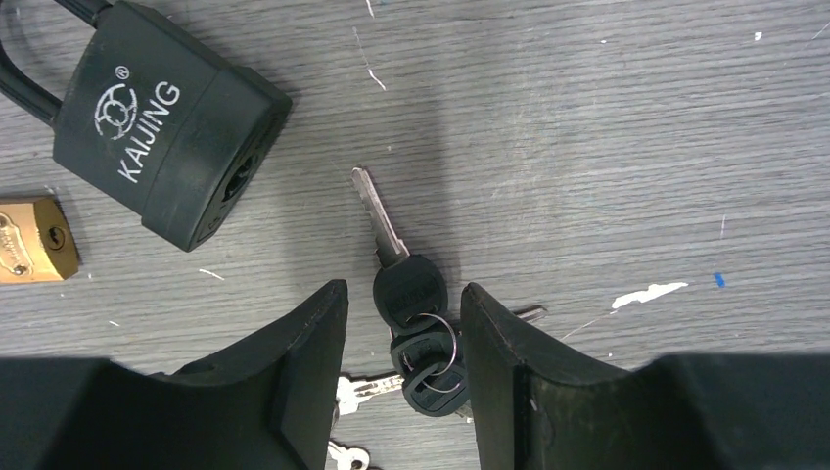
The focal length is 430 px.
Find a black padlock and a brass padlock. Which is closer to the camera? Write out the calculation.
Black padlock: at (165, 121), depth ≈ 11.4 cm
Brass padlock: at (38, 252), depth ≈ 14.4 cm
Comparison: 11.4 < 14.4
Closer: black padlock
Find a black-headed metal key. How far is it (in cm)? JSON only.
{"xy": [410, 284], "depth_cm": 14.7}
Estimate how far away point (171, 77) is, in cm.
11.2
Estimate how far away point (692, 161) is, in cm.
14.6
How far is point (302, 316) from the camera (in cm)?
10.7
